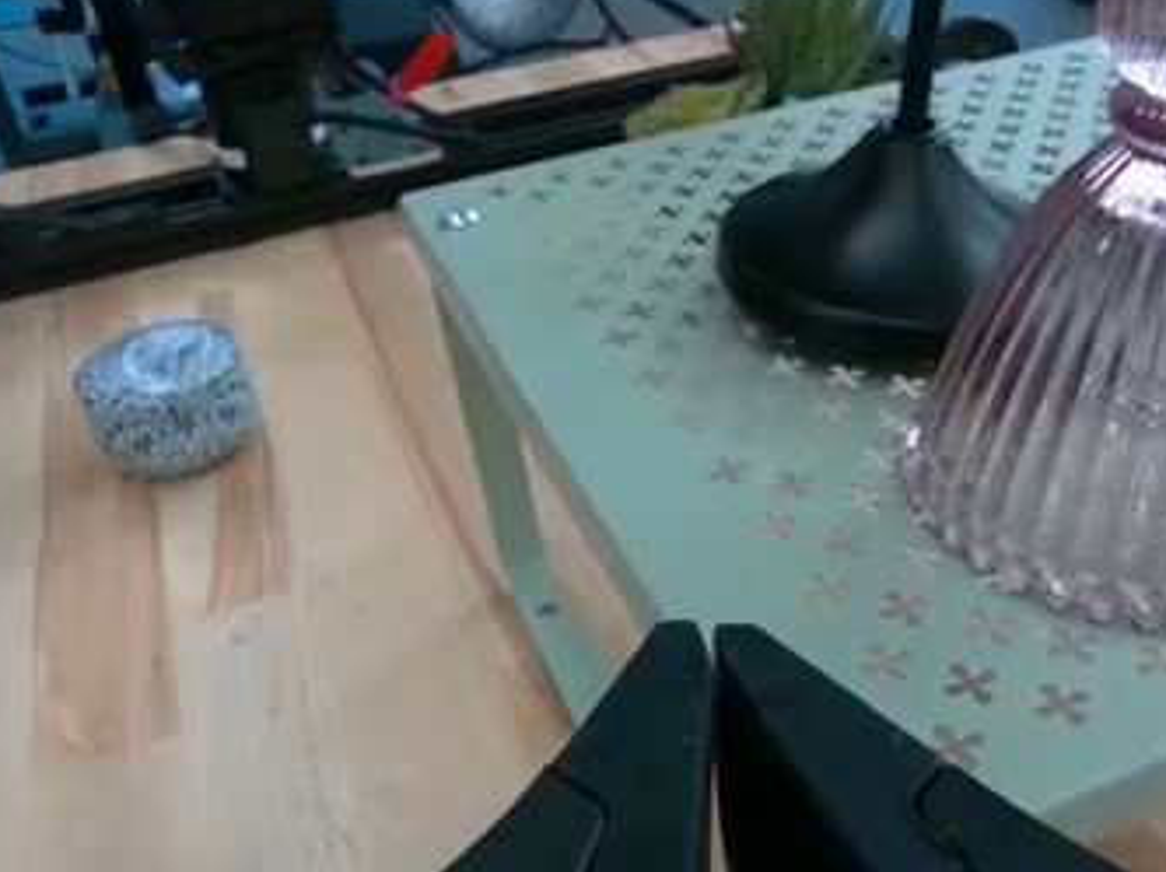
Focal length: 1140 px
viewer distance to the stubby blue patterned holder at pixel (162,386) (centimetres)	41
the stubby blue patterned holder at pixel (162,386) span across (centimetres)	6
